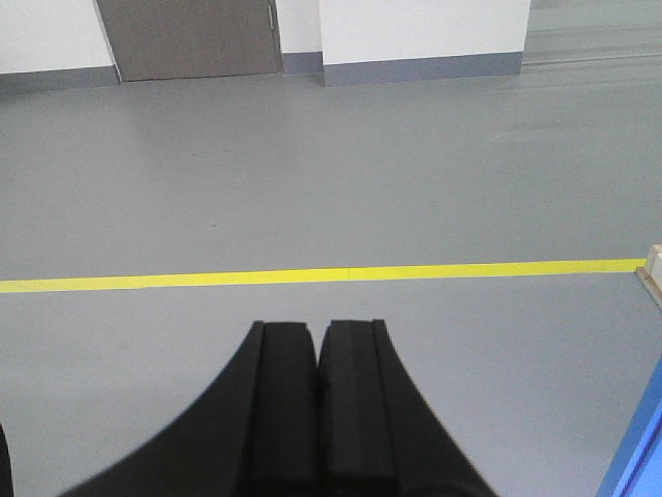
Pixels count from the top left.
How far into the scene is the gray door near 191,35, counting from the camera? Approximately 2.74 meters.
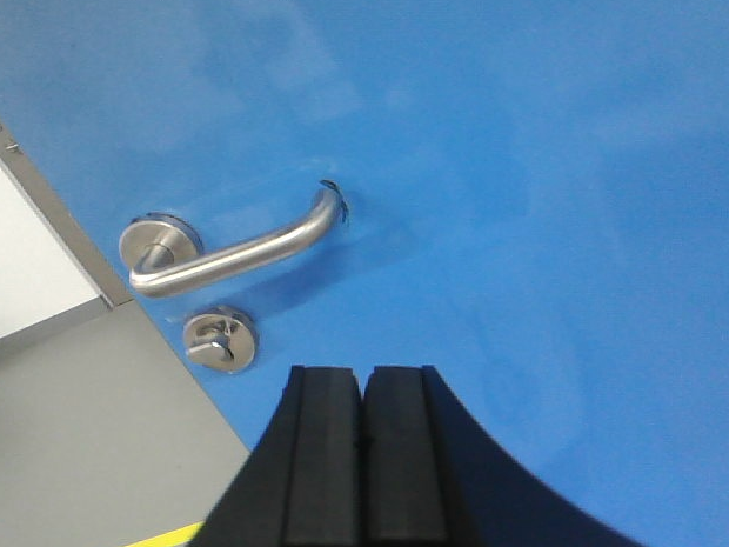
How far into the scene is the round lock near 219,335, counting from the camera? Approximately 0.41 meters.
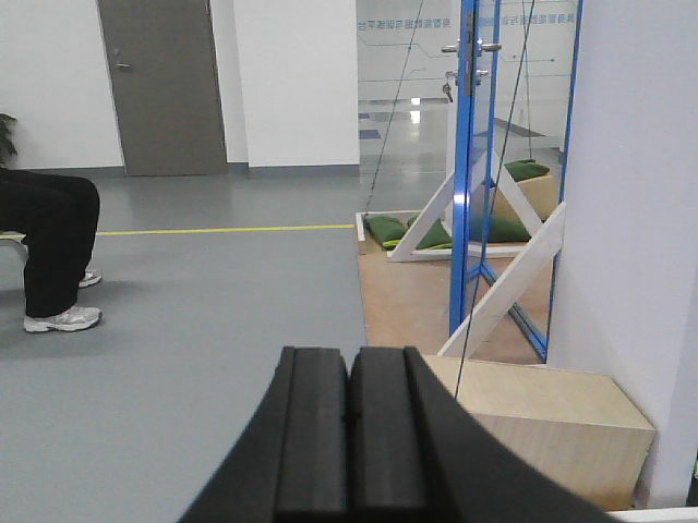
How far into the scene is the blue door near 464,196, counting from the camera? Approximately 1.69 meters.
